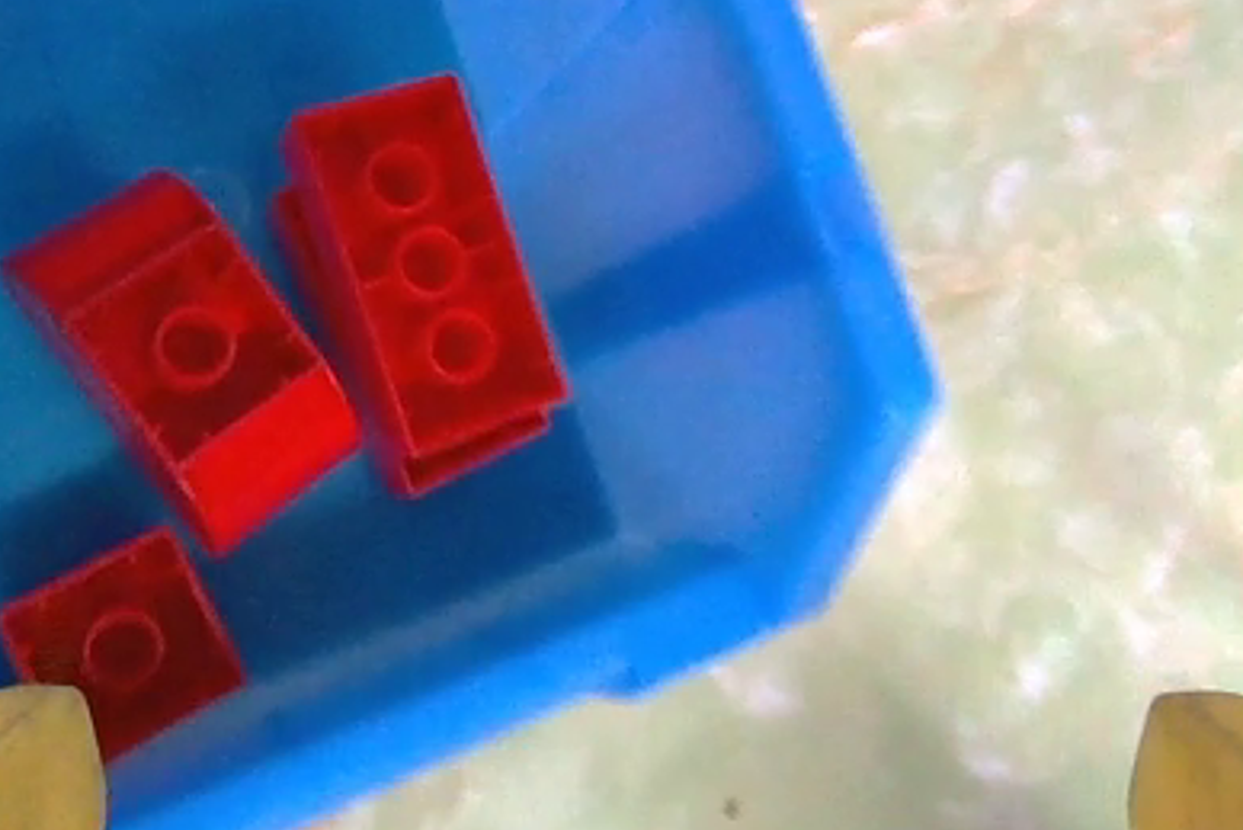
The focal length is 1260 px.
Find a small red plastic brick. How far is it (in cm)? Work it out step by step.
Pixel: (126, 626)
Endpoints: (79, 568), (160, 728)
Size in pixels = √((160 - 79)² + (728 - 568)²) = 179 px
Physical size ≈ 3.1 cm
Depth = focal length × physical size / size in pixels = 1260 × 3.1 / 179 = 21.8 cm
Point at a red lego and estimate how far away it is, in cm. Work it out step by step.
Pixel: (168, 322)
Endpoints: (88, 215), (296, 495)
Size in pixels = √((296 - 88)² + (495 - 215)²) = 349 px
Physical size ≈ 6.1 cm
Depth = focal length × physical size / size in pixels = 1260 × 6.1 / 349 = 22.0 cm
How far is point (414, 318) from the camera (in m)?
0.229
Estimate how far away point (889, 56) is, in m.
0.336
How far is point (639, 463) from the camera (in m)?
0.262
